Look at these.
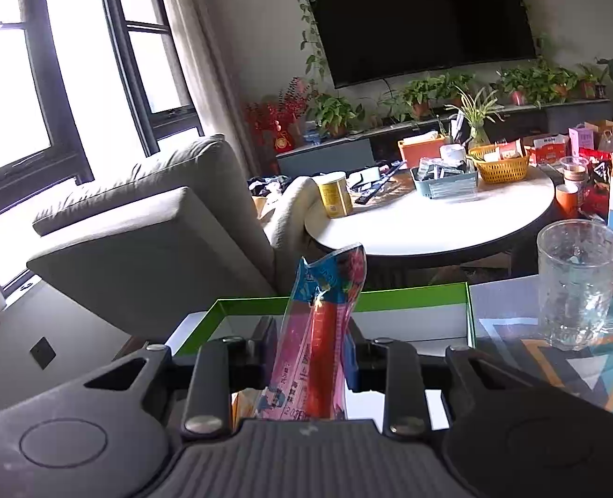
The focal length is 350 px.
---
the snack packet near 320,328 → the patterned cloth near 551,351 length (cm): 26.9
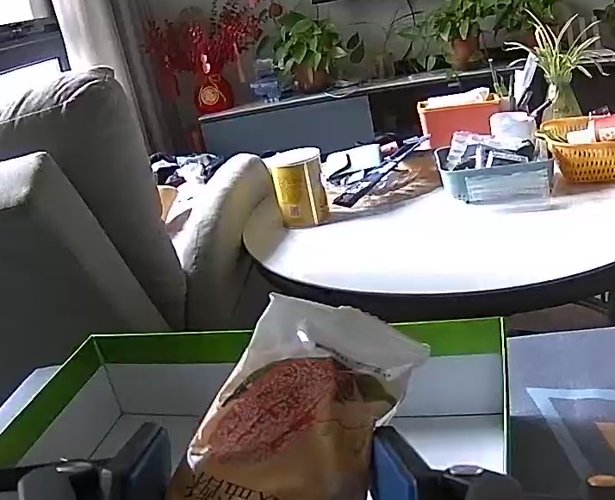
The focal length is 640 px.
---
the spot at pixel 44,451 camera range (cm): 35.9
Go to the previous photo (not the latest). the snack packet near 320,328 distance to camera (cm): 12.8
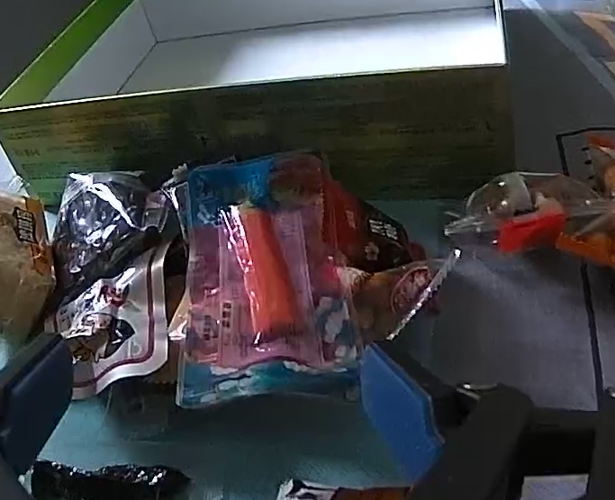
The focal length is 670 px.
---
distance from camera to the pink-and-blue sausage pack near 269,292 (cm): 23.3
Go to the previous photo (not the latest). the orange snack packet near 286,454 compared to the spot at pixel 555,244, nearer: orange snack packet near 286,454
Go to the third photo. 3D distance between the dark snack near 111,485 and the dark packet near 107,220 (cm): 12.1
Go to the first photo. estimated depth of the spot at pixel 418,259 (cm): 68.9
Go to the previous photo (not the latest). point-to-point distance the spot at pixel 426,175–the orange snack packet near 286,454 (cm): 106.0
